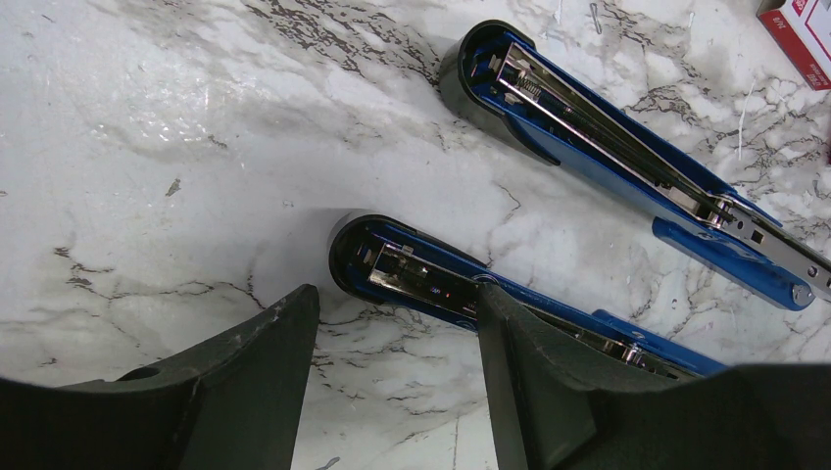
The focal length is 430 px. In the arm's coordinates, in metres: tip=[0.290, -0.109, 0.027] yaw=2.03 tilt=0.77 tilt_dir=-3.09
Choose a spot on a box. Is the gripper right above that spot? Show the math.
Box: at (795, 19)
Spot straight below the gripper: (398, 293)
Gap right in the image ≈ 0.203 m
Gap up in the image ≈ 0.113 m
Image right, in the arm's axes = (cos(yaw), sin(yaw)) = (cos(2.03), sin(2.03)) = (-0.443, 0.896)
Image up, in the arm's axes = (-sin(yaw), cos(yaw)) = (-0.896, -0.443)
Move = gap right · image right + gap up · image up = 0.203 · (-0.443, 0.896) + 0.113 · (-0.896, -0.443) = (-0.191, 0.132) m
New position = tip + move = (0.290, -0.109) + (-0.191, 0.132) = (0.099, 0.023) m
Distance to move = √((-0.191)² + 0.132²) = 0.232 m
Lined up (within 0.02 m)? 0.232 ≥ 0.02, so no
